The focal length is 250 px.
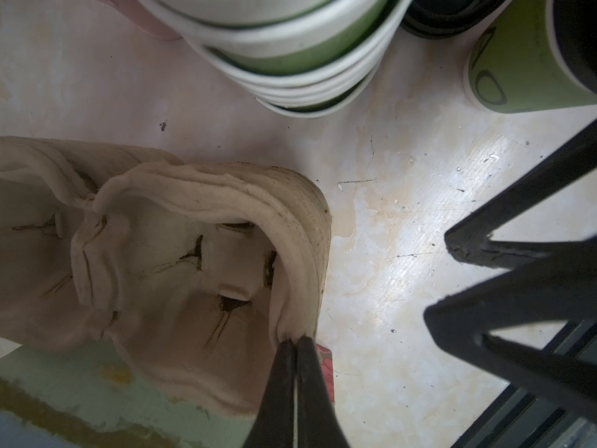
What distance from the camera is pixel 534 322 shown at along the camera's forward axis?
0.06 m

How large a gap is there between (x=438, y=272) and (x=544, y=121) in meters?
0.14

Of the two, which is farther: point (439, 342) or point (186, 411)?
point (186, 411)

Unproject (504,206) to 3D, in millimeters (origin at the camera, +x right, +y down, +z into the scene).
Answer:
(84, -7, 105)

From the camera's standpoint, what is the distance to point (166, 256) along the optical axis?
149 millimetres

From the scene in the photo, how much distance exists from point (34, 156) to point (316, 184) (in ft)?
0.61

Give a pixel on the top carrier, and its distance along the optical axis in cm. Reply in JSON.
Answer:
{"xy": [171, 256], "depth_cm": 15.2}

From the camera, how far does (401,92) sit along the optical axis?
0.21 meters

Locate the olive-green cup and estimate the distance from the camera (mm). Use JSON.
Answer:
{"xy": [516, 65], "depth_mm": 142}

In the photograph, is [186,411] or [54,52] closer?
[186,411]

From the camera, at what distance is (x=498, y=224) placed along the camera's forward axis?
109mm

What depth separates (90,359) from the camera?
0.16 metres

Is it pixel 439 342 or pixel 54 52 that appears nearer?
pixel 439 342

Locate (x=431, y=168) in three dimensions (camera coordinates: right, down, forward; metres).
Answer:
(0.116, -0.045, 0.222)

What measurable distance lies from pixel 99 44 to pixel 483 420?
1.682 ft

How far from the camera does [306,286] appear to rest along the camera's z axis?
0.09 m

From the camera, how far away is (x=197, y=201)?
92mm

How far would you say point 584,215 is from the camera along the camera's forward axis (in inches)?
8.63

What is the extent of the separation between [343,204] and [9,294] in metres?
0.24
